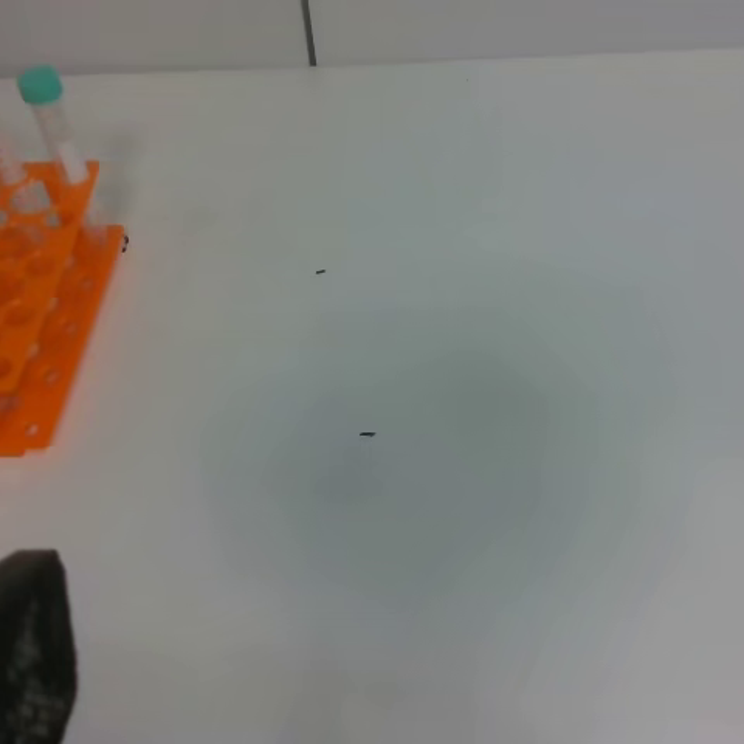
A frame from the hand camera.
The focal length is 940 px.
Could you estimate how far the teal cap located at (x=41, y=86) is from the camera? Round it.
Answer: ~19 inches.
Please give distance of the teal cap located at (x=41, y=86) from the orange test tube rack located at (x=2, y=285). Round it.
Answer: ~4 inches.
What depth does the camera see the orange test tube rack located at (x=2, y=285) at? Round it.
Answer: ~19 inches.
